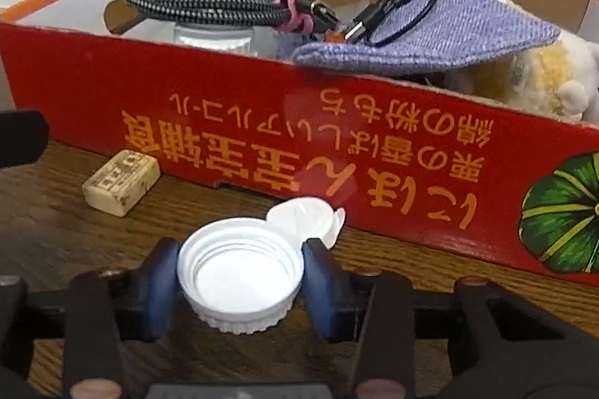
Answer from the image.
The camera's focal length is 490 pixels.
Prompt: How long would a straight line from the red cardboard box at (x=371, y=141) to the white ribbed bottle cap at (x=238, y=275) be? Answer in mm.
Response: 67 mm.

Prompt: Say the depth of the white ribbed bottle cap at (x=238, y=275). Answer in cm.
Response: 13.2 cm.

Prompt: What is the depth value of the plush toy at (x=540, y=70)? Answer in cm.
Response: 16.7 cm.

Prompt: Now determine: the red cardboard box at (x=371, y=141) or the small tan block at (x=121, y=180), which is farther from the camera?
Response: The small tan block.

